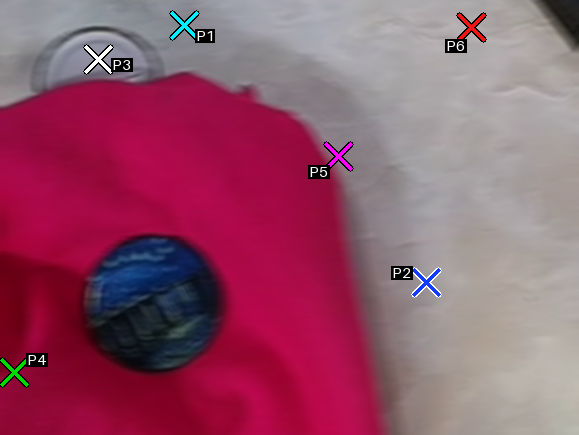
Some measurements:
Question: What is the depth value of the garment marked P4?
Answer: 6.7 inches

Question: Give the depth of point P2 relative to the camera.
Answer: 9.2 inches

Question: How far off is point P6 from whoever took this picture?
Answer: 9.6 inches

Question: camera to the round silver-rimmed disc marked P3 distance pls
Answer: 10.4 inches

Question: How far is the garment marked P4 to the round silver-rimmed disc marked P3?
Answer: 5.8 inches

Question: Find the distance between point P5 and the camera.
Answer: 9.6 inches

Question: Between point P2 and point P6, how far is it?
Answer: 4.1 inches

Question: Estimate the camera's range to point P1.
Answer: 10.3 inches

